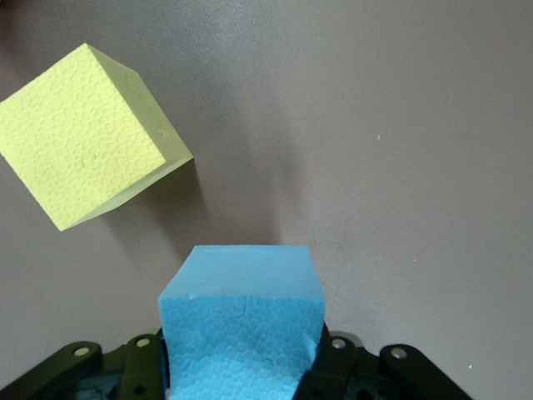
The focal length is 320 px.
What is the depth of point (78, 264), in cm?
21.6
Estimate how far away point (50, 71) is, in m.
0.136
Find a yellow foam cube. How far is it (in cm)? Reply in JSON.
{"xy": [87, 139], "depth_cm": 14.2}
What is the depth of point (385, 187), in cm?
21.4
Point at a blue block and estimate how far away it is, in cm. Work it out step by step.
Location: (241, 307)
Edge pixels: (162, 322), (322, 322)
Apparent size = 322 - 162 = 160 px
Real size ~ 5.8 cm
Depth = focal length * real size / apparent size = 320 * 5.8 / 160 = 11.6 cm
